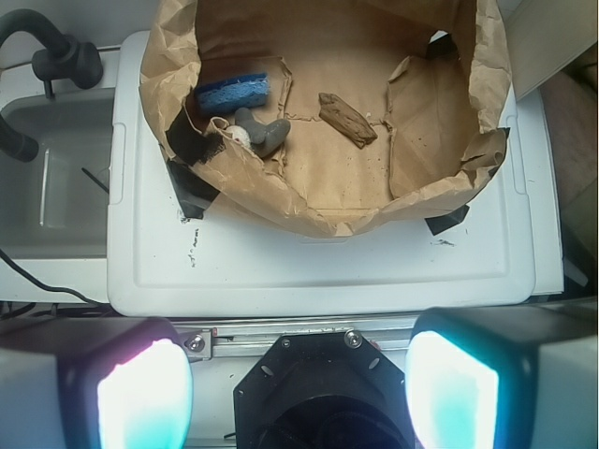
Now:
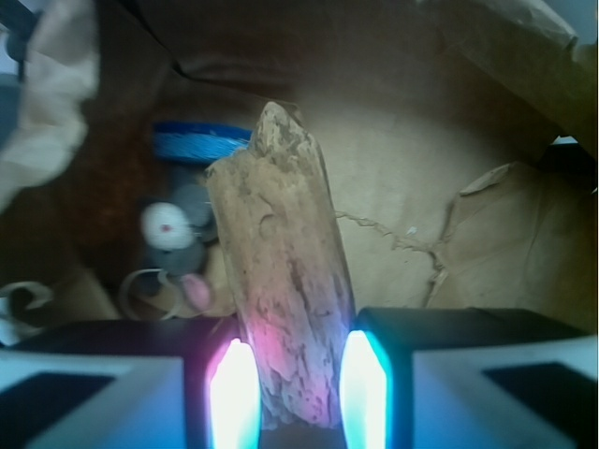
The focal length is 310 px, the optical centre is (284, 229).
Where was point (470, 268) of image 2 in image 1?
[407, 124]
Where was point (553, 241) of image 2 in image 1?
[447, 95]
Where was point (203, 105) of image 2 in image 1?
[214, 74]
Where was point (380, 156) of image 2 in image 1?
[337, 77]
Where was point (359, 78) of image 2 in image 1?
[311, 33]
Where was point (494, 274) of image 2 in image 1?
[422, 124]
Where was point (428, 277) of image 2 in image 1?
[386, 138]
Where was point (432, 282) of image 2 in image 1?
[390, 140]
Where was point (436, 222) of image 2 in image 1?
[380, 104]
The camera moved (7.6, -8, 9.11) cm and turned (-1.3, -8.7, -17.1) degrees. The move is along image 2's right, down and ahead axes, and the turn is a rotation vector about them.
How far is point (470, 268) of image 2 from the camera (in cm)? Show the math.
Same point in image 1: (407, 124)
Lens distortion: small
With the camera's turn undone = (407, 124) rotated by (1.3, 8.7, 17.1) degrees = (496, 159)
Parallax in y = 159 - 268 = -109 px
Pixels from centre = 159 - 229 = -70 px
Depth = (focal length * move down - pixels from centre * move ahead) / parallax = (310 * (-8) - (-70) * 9.11) / (-109) = (-2480 - (-637.7)) / (-109) = -1842.3 / (-109) = 16.9 cm
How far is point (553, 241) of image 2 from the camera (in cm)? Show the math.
Same point in image 1: (447, 95)
Lens distortion: too large to triangulate
Estimated depth ~ 15.3 cm
